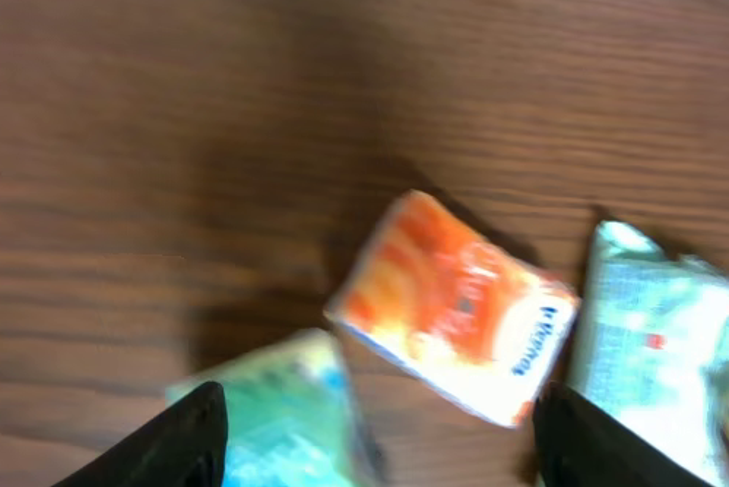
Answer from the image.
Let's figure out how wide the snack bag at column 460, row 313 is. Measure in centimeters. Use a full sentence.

The snack bag at column 460, row 313 measures 5.3 centimeters across.

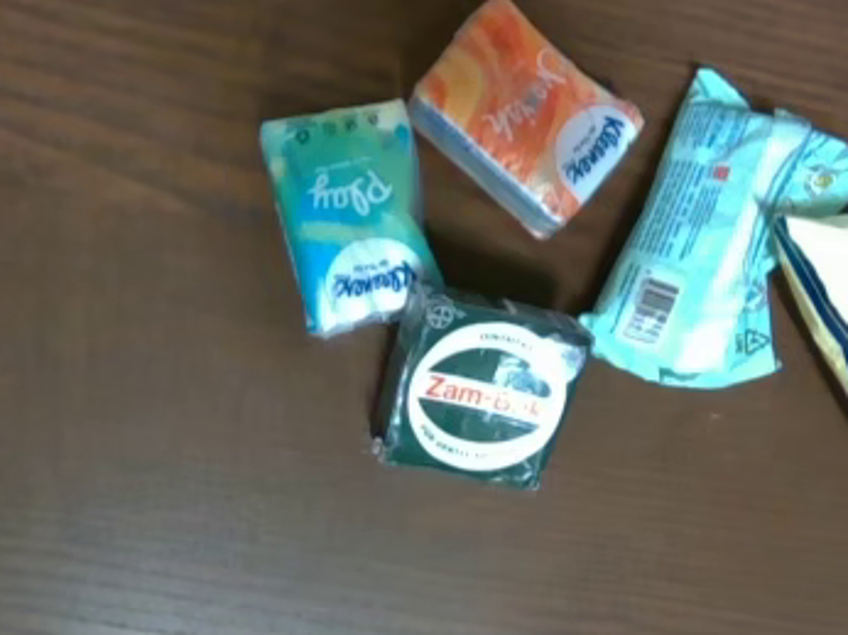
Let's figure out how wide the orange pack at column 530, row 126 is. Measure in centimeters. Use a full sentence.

The orange pack at column 530, row 126 measures 7.3 centimeters across.

